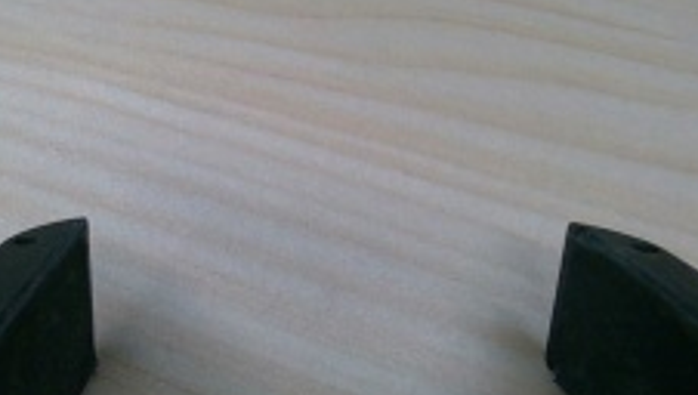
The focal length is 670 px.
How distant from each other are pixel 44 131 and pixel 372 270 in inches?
2.58

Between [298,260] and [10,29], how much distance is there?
0.079m

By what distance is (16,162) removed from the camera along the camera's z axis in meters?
0.115

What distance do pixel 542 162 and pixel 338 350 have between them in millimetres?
53

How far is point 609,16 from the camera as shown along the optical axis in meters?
0.151

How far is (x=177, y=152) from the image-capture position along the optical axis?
4.74 inches

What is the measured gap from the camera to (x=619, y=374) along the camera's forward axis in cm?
8.0

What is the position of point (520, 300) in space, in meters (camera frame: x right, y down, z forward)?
(0.027, 0.017, 0.113)

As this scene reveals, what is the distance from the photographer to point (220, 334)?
0.103 metres

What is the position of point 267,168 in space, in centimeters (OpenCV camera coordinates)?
(-1.5, -0.5, 12.1)

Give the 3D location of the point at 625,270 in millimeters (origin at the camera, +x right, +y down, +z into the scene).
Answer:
(30, 8, 78)

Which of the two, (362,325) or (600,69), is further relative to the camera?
(600,69)

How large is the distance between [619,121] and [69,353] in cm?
10.8

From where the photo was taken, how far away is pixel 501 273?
0.379ft

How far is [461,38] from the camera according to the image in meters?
0.143

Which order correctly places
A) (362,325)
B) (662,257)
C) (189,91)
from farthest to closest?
(189,91) > (362,325) > (662,257)

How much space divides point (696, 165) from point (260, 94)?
0.266 feet

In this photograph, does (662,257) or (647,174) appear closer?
(662,257)

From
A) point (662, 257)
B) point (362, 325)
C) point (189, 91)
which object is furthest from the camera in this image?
point (189, 91)

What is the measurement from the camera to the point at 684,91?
14.2 centimetres

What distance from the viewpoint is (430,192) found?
0.122 metres

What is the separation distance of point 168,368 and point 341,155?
1.94 inches

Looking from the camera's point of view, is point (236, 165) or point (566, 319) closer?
point (566, 319)
